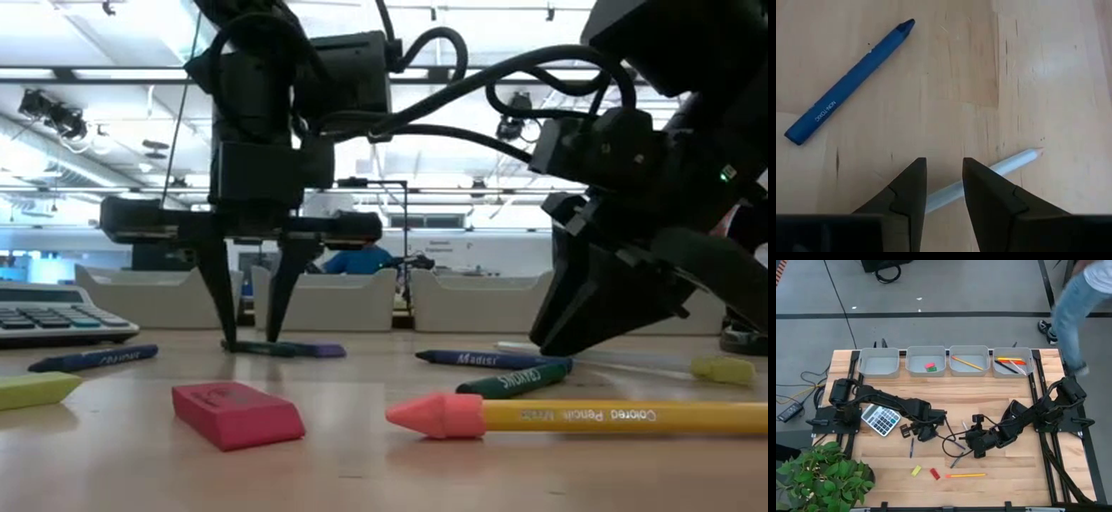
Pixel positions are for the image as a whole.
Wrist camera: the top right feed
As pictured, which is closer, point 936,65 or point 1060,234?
point 1060,234

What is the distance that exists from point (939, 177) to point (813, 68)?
0.259 ft

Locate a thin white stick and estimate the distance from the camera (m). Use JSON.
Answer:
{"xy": [1005, 164], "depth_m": 0.130}

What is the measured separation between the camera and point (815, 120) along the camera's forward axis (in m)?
0.090

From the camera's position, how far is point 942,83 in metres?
0.128

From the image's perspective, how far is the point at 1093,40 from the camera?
20.5 cm

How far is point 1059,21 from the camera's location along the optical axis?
190mm

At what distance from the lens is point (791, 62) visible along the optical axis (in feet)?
0.315

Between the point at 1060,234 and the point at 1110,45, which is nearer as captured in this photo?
the point at 1060,234

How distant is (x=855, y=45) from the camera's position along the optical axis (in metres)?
0.111

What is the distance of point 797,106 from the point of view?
3.65 inches

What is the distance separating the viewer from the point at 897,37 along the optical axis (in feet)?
0.379

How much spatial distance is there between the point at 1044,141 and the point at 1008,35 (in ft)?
0.251

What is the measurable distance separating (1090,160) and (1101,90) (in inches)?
2.51

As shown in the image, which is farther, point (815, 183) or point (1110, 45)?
point (1110, 45)

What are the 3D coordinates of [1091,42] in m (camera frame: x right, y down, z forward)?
(0.125, -0.071, 0.203)

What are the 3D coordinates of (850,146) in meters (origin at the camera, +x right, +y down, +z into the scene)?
(-0.042, 0.009, 0.098)

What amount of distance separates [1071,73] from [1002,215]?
0.153 meters
